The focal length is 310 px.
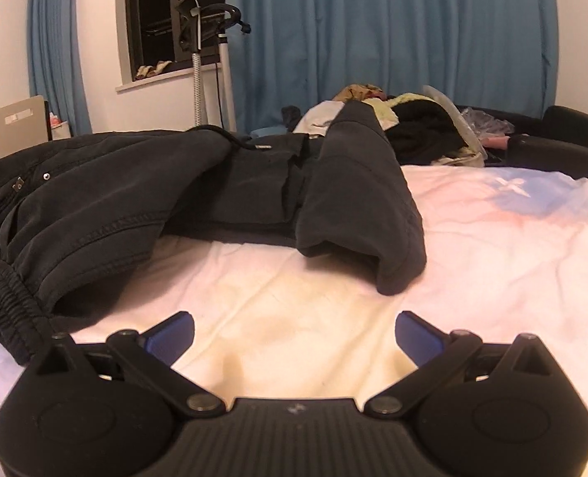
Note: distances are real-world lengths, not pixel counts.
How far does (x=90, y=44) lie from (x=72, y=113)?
41.8 centimetres

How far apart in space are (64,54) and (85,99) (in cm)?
33.1

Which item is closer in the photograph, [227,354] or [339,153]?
[227,354]

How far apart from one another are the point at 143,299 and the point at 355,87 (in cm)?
120.6

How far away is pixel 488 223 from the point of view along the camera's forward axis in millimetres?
307

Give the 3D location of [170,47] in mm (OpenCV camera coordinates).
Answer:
(-682, -1052, 1371)

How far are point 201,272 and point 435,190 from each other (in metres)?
0.31

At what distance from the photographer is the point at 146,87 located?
137.4cm

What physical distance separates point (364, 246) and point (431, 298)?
0.07 m

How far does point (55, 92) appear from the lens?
1261 mm

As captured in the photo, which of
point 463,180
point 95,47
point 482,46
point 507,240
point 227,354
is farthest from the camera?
point 95,47

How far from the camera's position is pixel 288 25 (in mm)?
1145

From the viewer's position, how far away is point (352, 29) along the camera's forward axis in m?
1.14

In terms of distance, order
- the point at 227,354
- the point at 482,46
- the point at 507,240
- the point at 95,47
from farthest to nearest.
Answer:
the point at 95,47, the point at 482,46, the point at 507,240, the point at 227,354

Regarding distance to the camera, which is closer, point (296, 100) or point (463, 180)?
point (463, 180)

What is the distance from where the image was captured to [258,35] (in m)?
1.16

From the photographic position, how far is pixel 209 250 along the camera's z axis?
297 millimetres

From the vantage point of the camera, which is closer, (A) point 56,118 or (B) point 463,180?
(B) point 463,180

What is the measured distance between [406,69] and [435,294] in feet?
4.39

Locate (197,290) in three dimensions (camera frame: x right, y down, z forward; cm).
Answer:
(-8.1, 4.3, 24.8)

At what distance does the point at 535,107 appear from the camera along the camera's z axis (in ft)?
3.88

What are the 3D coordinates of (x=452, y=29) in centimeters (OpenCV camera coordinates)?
(71.8, -95.3, 103.3)

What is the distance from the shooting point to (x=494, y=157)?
0.97 m
